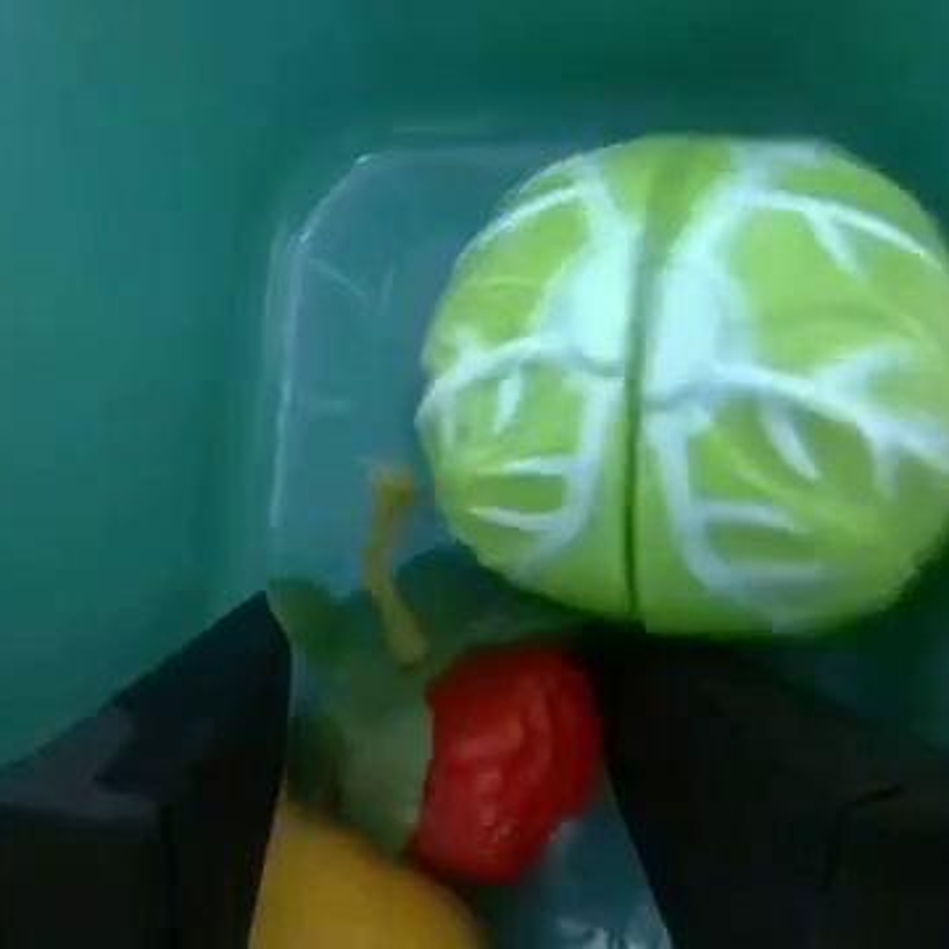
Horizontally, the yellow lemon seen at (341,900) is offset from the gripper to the left.
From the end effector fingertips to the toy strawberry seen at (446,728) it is 0.023m.
